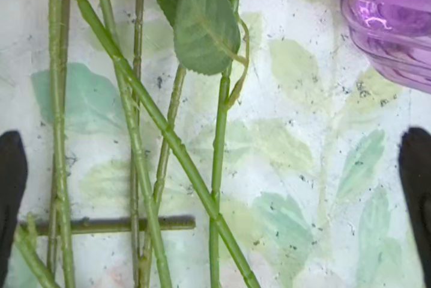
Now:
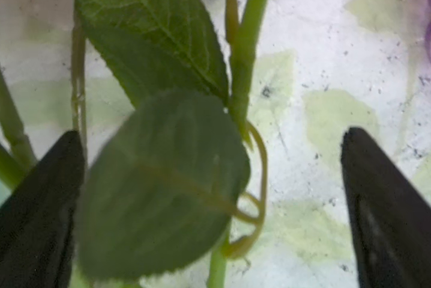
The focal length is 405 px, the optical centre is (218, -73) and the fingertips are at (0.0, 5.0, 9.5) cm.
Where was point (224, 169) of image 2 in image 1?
[228, 33]
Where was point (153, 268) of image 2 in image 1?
[195, 67]
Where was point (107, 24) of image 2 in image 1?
out of view
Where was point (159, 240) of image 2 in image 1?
[201, 49]
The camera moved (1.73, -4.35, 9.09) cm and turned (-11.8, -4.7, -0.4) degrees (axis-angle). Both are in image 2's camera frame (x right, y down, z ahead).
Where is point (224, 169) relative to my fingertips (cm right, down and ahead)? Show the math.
Match in image 1: (228, 33)
Lens distortion: small
Corrected for the turn = (228, 33) rotated by (11.8, 4.7, 0.4) degrees = (260, -52)
Disparity in y = -52 − 169 = -221 px
Pixels from centre = -52 − (-73) = 21 px
Depth = (focal length × move down − pixels from centre × move ahead) / disparity = (405 × (-4.35) − 21 × 9.09) / (-221) = (-1761.75 − 190.89) / (-221) = -1952.64 / (-221) = 8.8 cm
Right of the camera ≈ 0.1 cm
Down from the camera ≈ 5.0 cm
From the fingertips = (right, down, depth) − fingertips = (0.1, 5.0, 8.8) − (0.0, 5.0, 9.5) = (0.1, 0.0, -0.7) cm
Would the fingertips close on that exact spot? yes
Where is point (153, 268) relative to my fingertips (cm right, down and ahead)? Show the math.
Match in image 1: (195, 67)
Lens distortion: small
Corrected for the turn = (195, 67) rotated by (11.8, 4.7, 0.4) degrees = (228, -22)
Disparity in y = -22 − 268 = -290 px
Pixels from centre = -22 − (-73) = 51 px
Depth = (focal length × move down − pixels from centre × move ahead) / disparity = (405 × (-4.35) − 51 × 9.09) / (-290) = (-1761.75 − 463.59) / (-290) = -2225.34 / (-290) = 7.7 cm
Right of the camera ≈ -1.2 cm
Down from the camera ≈ 6.1 cm
From the fingertips = (right, down, depth) − fingertips = (-1.2, 6.1, 7.7) − (0.0, 5.0, 9.5) = (-1.2, 1.1, -1.8) cm
Would the fingertips close on that exact spot? yes
